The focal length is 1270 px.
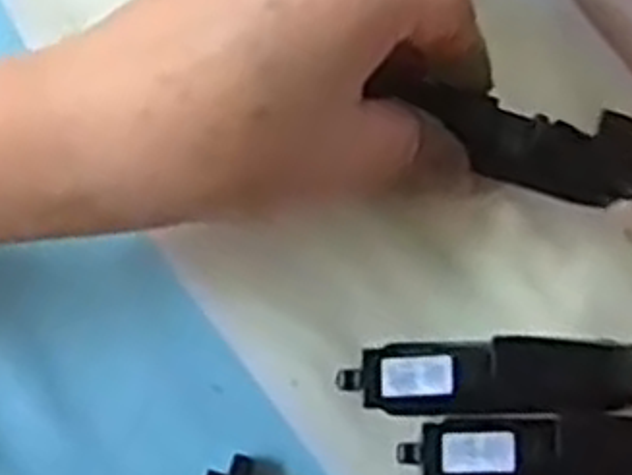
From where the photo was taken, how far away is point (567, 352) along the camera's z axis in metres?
0.329

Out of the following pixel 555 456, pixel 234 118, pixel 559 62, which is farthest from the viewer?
pixel 559 62

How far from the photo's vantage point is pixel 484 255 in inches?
13.69

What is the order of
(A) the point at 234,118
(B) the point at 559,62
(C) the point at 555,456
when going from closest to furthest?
1. (A) the point at 234,118
2. (C) the point at 555,456
3. (B) the point at 559,62

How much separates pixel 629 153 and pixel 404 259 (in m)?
0.066

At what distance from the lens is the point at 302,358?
0.342 meters

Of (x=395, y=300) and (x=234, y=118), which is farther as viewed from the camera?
(x=395, y=300)

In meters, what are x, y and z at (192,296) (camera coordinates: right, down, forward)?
(-0.034, 0.016, 0.343)

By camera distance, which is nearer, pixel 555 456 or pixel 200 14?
pixel 200 14

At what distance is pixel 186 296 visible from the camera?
0.342 metres

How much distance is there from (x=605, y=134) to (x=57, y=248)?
0.490 feet

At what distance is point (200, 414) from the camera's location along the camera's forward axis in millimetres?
337

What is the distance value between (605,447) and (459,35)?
4.44 inches

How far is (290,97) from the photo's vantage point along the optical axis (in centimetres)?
28.3

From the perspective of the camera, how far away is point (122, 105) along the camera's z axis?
0.276 metres

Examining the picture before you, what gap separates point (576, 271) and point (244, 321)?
9.2cm

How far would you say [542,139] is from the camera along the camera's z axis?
0.341 metres

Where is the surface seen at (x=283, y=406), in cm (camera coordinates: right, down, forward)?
(-0.9, 4.5, 33.9)

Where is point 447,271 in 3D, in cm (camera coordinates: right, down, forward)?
(3.6, 0.9, 34.8)

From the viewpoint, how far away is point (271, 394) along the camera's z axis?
33.9cm

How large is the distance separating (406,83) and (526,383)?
89 millimetres

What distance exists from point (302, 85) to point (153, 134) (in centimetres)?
3.5

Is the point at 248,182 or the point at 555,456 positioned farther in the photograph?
the point at 555,456
